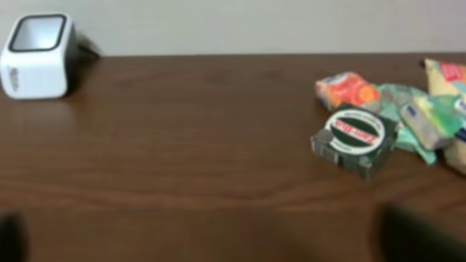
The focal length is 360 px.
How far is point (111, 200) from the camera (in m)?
0.335
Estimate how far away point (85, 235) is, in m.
0.301
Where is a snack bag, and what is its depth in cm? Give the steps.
Location: (344, 88)
Edge pixels: (316, 91), (377, 91)
Span in pixels = 377 - 316 = 61 px
Real span ~ 7.0 cm
Depth = focal length * real span / span in pixels = 360 * 7.0 / 61 = 41.3 cm
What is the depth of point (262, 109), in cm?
46.3
